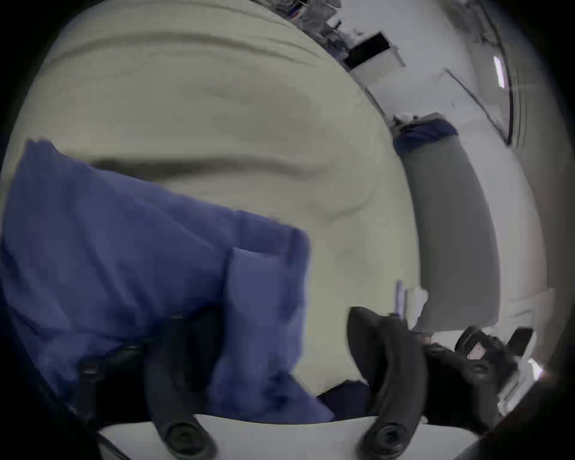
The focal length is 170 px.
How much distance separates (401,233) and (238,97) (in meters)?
0.526

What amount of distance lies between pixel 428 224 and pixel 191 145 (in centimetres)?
110.5

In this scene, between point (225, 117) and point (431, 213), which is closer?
point (225, 117)

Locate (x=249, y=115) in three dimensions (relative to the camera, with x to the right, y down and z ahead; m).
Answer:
(-0.037, -0.112, 0.138)

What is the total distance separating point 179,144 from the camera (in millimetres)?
91

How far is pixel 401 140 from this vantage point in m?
0.868

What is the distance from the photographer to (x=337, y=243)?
0.624 ft

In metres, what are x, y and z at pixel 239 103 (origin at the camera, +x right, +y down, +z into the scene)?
(-0.047, -0.125, 0.133)

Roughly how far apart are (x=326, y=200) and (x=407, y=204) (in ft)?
2.245

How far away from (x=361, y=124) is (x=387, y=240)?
0.316 meters

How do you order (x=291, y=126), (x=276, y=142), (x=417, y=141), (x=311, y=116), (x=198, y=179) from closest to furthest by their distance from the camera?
1. (x=198, y=179)
2. (x=276, y=142)
3. (x=291, y=126)
4. (x=311, y=116)
5. (x=417, y=141)

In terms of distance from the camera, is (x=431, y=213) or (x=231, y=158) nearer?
(x=231, y=158)

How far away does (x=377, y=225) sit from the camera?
294 mm

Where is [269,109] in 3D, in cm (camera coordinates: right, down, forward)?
(-2.0, -13.7, 16.0)

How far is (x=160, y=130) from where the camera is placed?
83 mm

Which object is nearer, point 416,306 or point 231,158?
point 231,158

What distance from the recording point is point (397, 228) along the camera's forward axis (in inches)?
16.14

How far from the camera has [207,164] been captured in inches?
4.08

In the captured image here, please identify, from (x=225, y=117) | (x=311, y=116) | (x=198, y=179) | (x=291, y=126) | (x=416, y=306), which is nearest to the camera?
(x=198, y=179)

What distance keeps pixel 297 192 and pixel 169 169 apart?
112 mm

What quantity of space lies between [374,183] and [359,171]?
73mm

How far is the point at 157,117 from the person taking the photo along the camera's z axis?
0.081m

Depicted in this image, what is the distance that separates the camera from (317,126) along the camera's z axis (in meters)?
0.219
